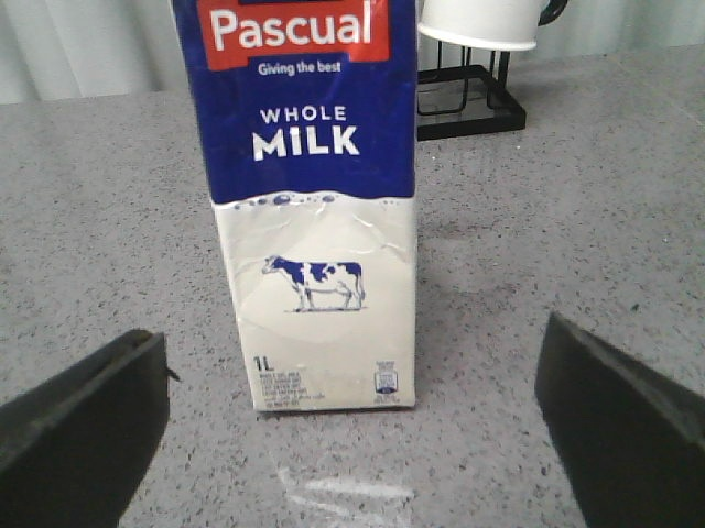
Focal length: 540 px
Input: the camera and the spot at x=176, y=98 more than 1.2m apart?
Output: No
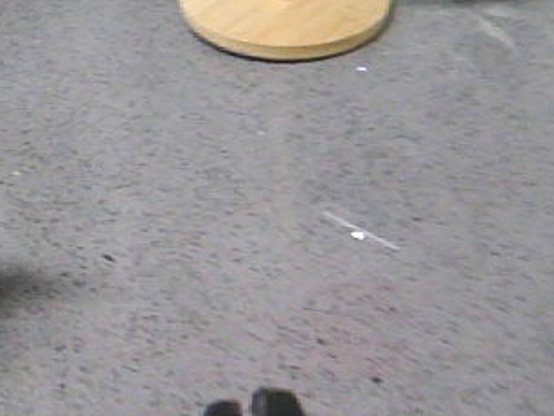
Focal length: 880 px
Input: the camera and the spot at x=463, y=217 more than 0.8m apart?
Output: No
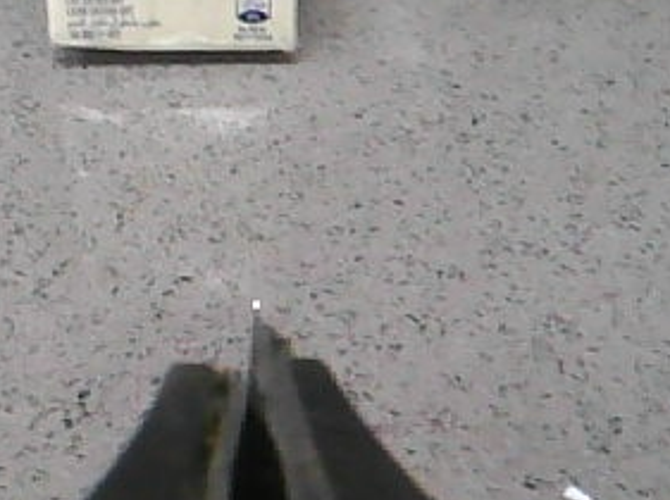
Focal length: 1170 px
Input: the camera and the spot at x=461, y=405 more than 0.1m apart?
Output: Yes
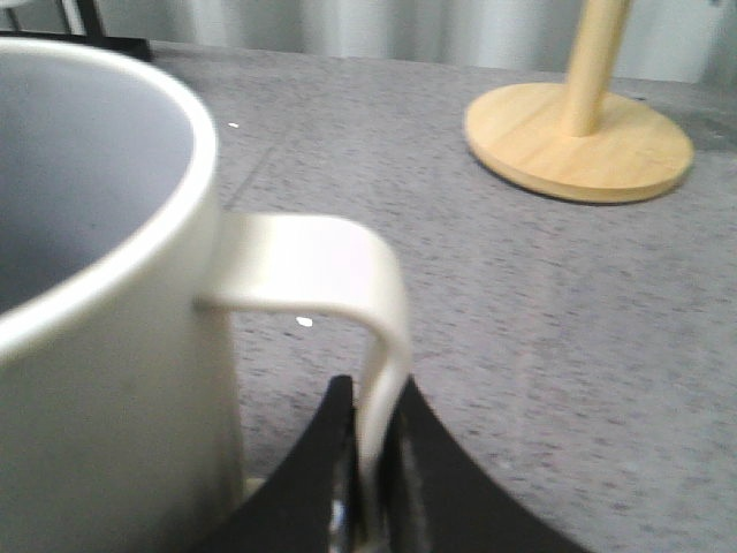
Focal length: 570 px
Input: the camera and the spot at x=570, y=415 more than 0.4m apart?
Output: No
